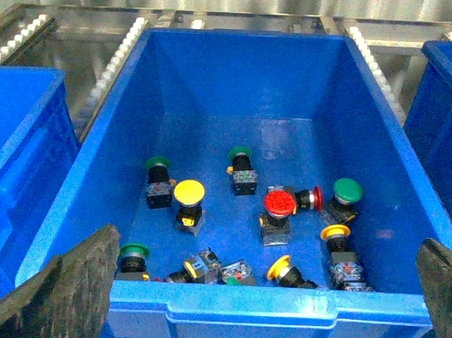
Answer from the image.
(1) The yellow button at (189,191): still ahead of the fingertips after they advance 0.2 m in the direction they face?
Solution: yes
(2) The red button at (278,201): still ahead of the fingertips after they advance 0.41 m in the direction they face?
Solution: no
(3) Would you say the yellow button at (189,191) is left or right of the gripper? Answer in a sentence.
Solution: The answer is left.
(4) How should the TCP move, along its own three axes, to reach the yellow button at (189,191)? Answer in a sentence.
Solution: It's 0.062 m left, 0.203 m down and 0.314 m forward in the gripper's frame.
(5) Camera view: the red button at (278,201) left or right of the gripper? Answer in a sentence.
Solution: I'm going with right.
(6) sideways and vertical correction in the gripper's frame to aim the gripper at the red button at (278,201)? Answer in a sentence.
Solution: The alignment correction needed for the red button at (278,201) in the end effector's frame is 0.054 m right and 0.209 m down.
